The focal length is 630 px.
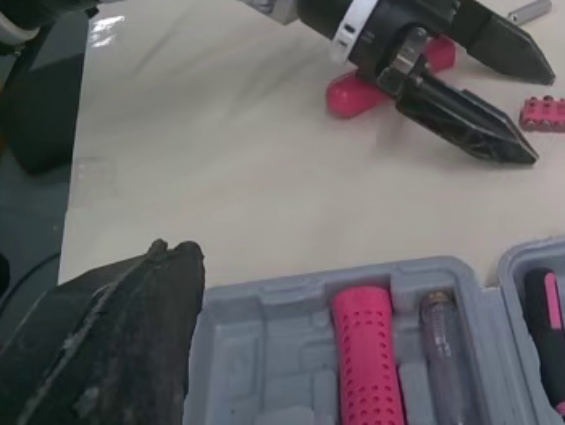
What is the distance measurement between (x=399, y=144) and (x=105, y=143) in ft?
0.582

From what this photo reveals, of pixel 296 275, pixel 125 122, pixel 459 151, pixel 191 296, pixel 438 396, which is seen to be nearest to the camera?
pixel 191 296

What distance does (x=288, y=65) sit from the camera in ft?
1.357

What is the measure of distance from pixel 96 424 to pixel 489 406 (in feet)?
0.547

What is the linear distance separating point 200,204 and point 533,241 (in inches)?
6.70

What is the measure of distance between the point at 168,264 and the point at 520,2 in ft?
1.283

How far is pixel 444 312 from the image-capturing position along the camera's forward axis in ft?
0.781

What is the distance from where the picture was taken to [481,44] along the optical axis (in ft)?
1.135

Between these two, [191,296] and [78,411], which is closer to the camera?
[78,411]

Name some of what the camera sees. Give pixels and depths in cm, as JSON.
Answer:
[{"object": "thin screwdriver", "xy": [454, 420], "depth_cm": 21.0}]

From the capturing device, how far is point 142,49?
0.468 metres

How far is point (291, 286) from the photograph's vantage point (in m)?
0.262

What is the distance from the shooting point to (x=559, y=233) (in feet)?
0.884

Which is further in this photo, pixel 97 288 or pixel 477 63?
pixel 477 63

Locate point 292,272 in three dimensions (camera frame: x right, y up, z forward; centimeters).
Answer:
(0.5, -2.7, 29.1)

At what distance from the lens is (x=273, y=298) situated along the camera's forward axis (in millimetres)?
263

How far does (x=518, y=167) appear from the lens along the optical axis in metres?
0.303

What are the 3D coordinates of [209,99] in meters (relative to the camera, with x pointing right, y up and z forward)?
(-0.045, 0.070, 0.406)
